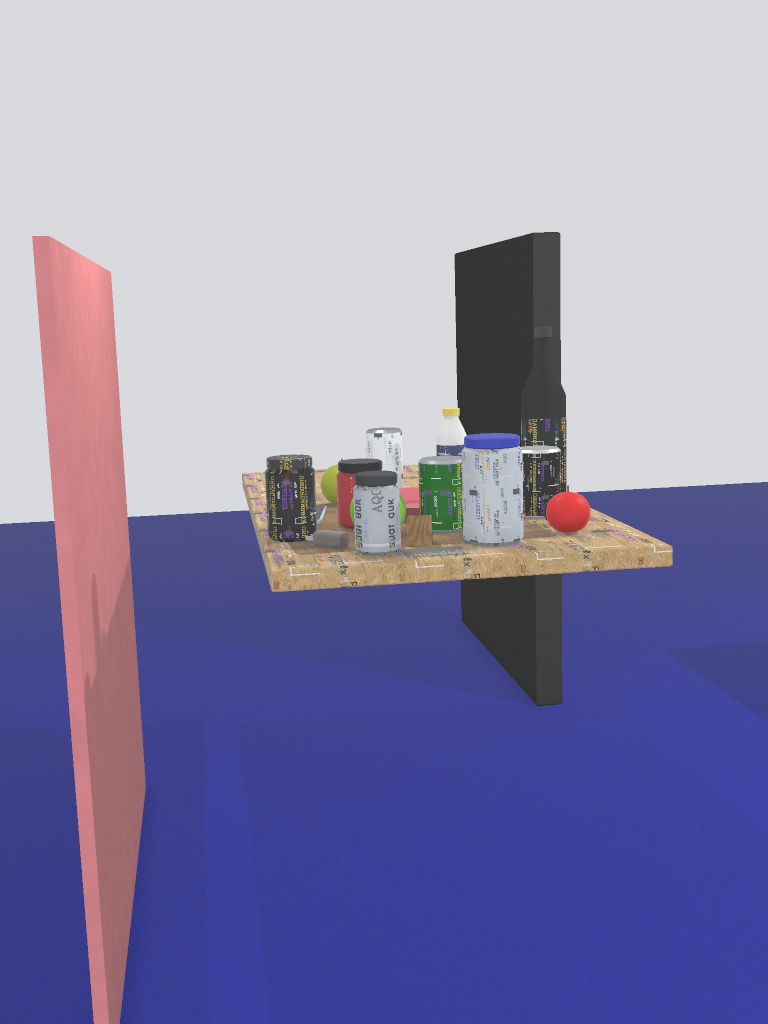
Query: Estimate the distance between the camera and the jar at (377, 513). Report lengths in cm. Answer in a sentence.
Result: Seen from the camera, the jar at (377, 513) lies at a depth of 158 centimetres.
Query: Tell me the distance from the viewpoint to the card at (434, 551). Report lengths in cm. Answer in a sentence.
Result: In this image, the depth of the card at (434, 551) is roughly 162 centimetres.
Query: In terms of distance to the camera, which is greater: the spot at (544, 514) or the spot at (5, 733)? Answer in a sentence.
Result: Of the spot at (544, 514) and the spot at (5, 733), the one farther from the camera is the spot at (5, 733).
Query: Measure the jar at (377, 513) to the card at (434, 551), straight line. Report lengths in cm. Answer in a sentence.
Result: Between the jar at (377, 513) and the card at (434, 551), the distance is 10 centimetres.
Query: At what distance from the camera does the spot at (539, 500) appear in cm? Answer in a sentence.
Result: From the lens, the spot at (539, 500) is about 184 centimetres away.
